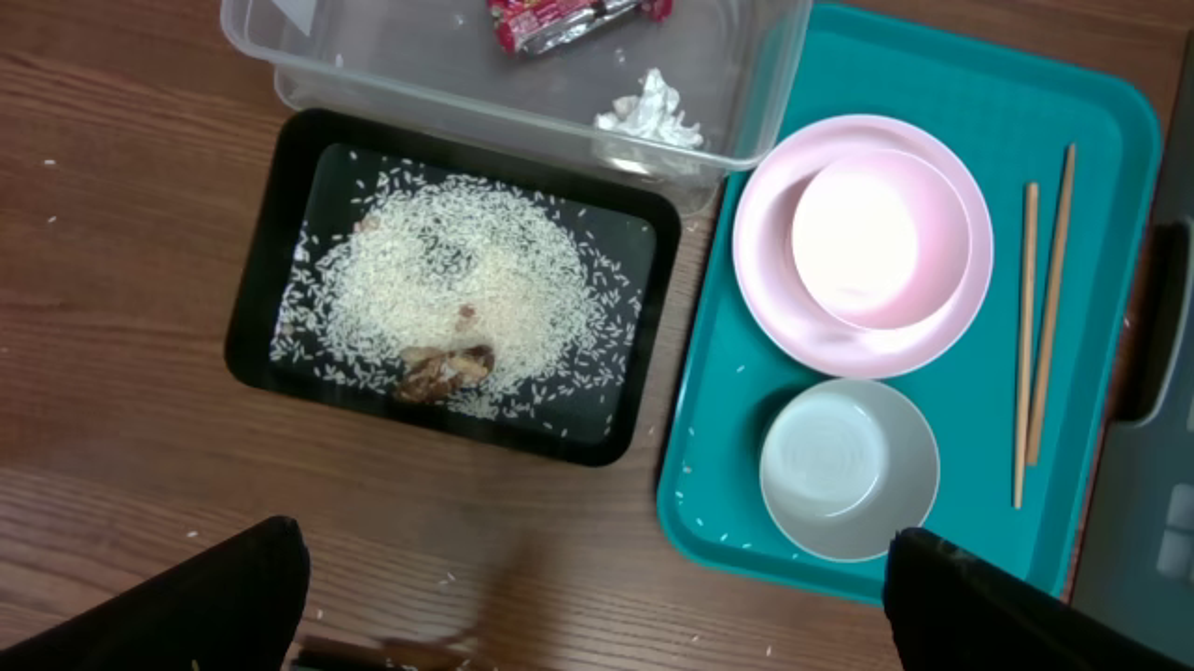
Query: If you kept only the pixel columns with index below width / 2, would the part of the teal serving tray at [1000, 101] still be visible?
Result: no
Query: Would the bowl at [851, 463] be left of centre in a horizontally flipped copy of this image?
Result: yes
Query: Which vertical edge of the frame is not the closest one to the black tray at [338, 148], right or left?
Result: right
